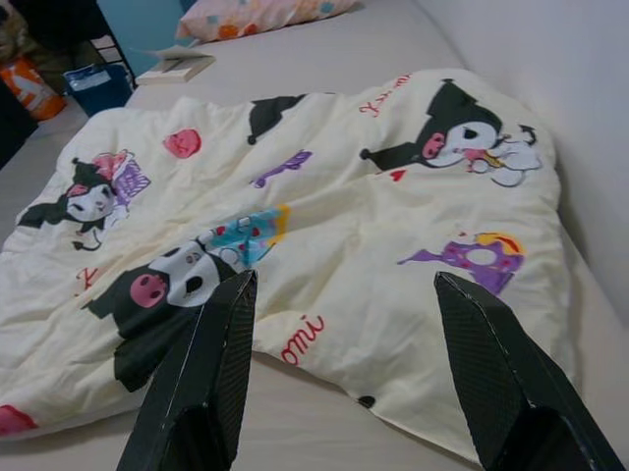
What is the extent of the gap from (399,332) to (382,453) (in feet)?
0.394

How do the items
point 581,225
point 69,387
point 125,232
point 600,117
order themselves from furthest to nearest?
point 125,232, point 581,225, point 600,117, point 69,387

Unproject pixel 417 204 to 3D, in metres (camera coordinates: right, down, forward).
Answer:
(0.135, -0.037, 0.543)

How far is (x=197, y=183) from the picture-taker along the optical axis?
68.5 cm

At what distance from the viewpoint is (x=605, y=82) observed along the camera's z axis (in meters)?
0.473

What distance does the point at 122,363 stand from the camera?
0.441 metres

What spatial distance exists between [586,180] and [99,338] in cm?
63.4

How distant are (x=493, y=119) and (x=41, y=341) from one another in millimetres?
671

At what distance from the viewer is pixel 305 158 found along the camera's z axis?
630 mm

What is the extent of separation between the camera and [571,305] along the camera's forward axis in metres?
0.471

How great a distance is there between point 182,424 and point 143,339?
0.430 meters

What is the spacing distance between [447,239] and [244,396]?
0.425 metres

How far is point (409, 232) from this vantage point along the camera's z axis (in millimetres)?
509

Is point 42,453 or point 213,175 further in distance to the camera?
point 213,175

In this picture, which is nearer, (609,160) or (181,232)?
(609,160)

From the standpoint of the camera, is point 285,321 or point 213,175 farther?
point 213,175

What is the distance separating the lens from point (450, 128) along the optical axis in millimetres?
599

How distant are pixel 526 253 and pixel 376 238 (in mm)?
170

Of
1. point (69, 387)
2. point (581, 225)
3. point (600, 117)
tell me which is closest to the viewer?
point (69, 387)

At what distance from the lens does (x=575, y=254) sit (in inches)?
20.50

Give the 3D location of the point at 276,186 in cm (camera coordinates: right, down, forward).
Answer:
(-5.7, -6.7, 59.3)

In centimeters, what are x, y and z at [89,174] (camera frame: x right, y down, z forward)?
(-42.0, -10.9, 75.3)

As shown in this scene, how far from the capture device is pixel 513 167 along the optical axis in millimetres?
518
